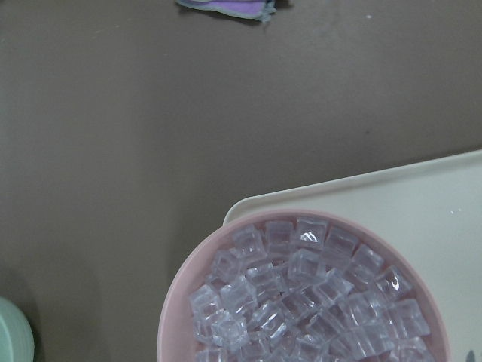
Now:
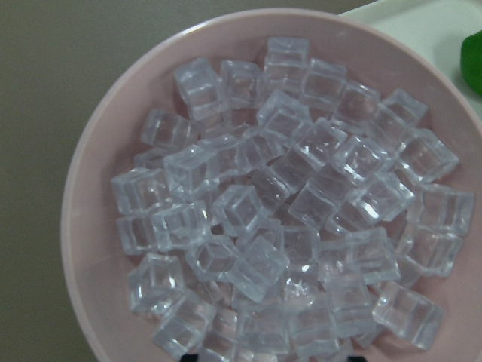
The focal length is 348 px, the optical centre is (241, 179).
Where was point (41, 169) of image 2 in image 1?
[160, 236]
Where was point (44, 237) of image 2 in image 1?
[154, 284]
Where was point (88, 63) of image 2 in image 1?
[203, 165]
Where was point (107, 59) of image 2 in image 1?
[216, 164]
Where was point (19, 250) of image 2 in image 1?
[138, 287]
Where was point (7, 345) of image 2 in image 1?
[122, 345]
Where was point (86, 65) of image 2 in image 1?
[202, 167]
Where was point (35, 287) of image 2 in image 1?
[143, 315]
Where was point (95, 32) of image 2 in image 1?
[212, 141]
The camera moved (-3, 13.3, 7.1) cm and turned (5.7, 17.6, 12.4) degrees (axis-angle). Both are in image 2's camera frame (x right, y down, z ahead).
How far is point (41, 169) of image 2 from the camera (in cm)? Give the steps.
Same point in image 1: (160, 236)
Lens distortion: small
Without the rotation = (160, 236) rotated by (-5.7, -17.6, -12.4) degrees = (53, 313)
Parallax in y = 313 - 169 = 144 px
Pixels from centre = 313 - 179 = 134 px
Depth = (focal length · move down - pixels from centre · move ahead) / parallax = (348 · 13.3 - 134 · 7.1) / 144 = (4628.4 - 951.4) / 144 = 3677 / 144 = 25.5 cm
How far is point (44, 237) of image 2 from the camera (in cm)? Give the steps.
Same point in image 1: (154, 284)
Lens distortion: small
Without the rotation = (154, 284) rotated by (-5.7, -17.6, -12.4) degrees = (56, 372)
Parallax in y = 372 - 237 = 135 px
Pixels from centre = 372 - 179 = 193 px
Depth = (focal length · move down - pixels from centre · move ahead) / parallax = (348 · 13.3 - 193 · 7.1) / 135 = (4628.4 - 1370.3) / 135 = 3258.1 / 135 = 24.1 cm
